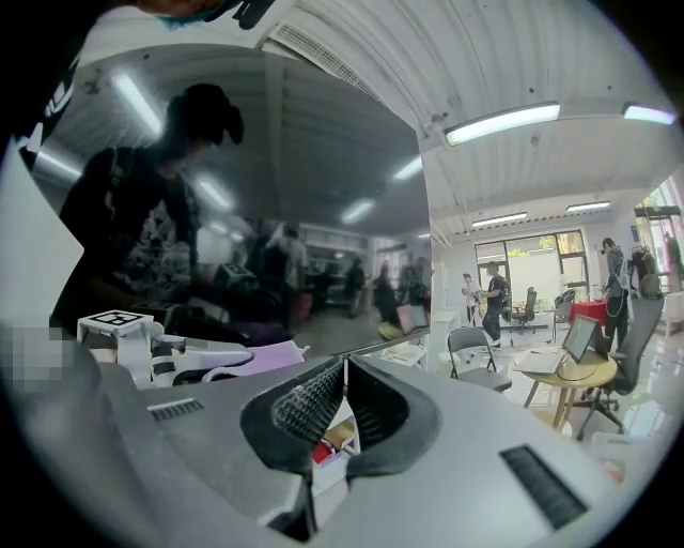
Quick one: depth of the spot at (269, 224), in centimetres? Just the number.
20.6

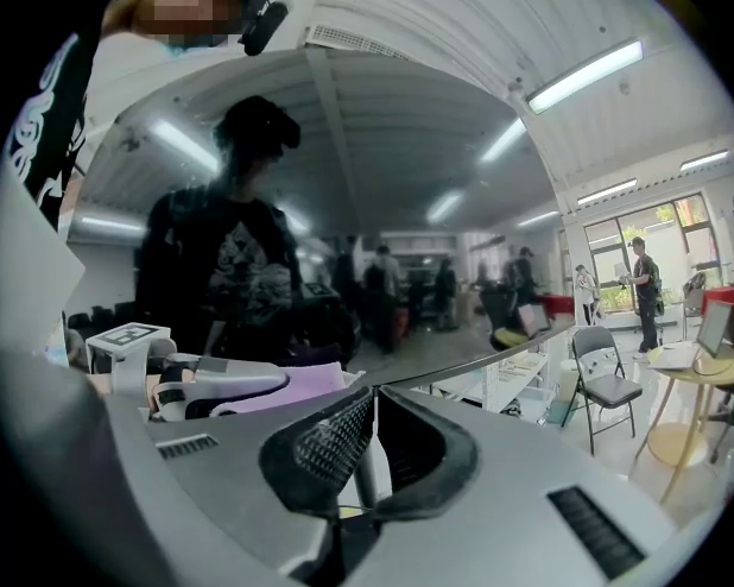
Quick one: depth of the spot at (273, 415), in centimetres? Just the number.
6.4

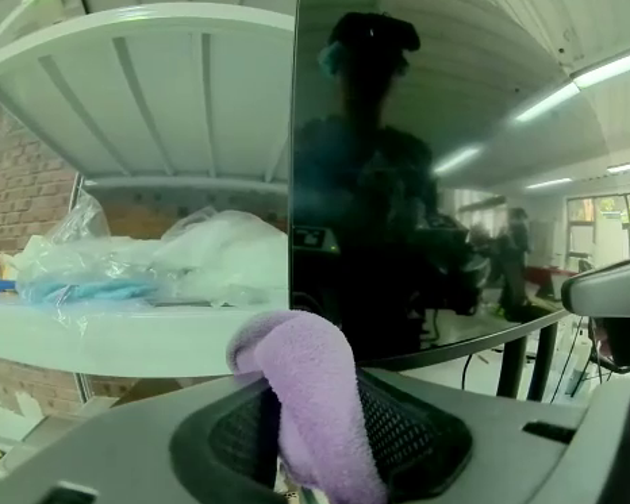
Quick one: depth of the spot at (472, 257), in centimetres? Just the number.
13.7

